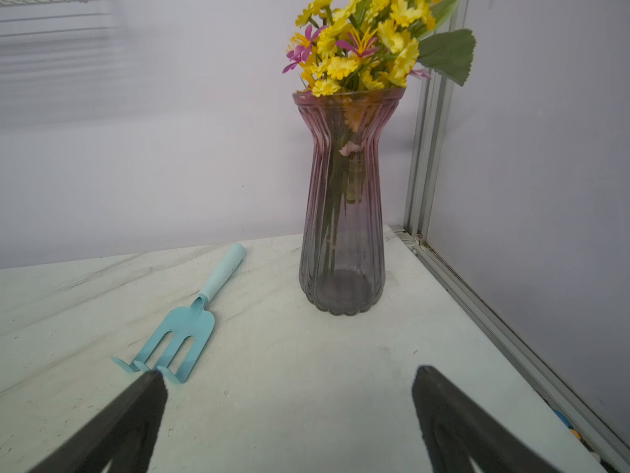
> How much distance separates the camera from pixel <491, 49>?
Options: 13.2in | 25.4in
13.2in
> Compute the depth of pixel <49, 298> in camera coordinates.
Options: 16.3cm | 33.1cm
33.1cm
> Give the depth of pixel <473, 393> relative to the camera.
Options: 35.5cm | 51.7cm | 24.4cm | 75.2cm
24.4cm
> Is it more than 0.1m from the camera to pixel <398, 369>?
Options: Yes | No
Yes
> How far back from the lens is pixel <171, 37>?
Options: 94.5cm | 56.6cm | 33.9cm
33.9cm
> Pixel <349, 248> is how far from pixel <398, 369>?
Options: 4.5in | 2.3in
4.5in
